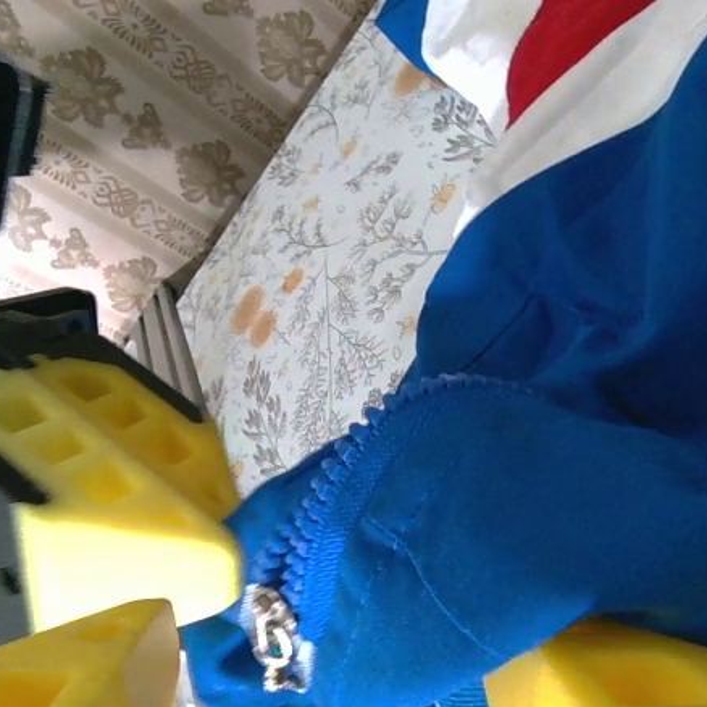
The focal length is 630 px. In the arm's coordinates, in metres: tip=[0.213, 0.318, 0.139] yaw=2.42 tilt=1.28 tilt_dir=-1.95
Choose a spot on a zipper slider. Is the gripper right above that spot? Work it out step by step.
Zipper slider: at (271, 635)
Spot straight below the gripper: (330, 627)
Offset right in the image ≈ -0.018 m
Offset up in the image ≈ 0.003 m
Image right, in the arm's axes = (cos(yaw), sin(yaw)) = (cos(2.42), sin(2.42)) = (-0.751, 0.661)
Image up, in the arm's axes = (-sin(yaw), cos(yaw)) = (-0.661, -0.751)
Move = offset right · image right + offset up · image up = -0.018 · (-0.751, 0.661) + 0.003 · (-0.661, -0.751) = (0.012, -0.014) m
Goal = tip + move = (0.213, 0.318) + (0.012, -0.014) = (0.225, 0.304) m
Distance to move = √(0.012² + (-0.014)²) = 0.018 m
Lined up (within 0.02 m)? 0.018 < 0.02, so yes
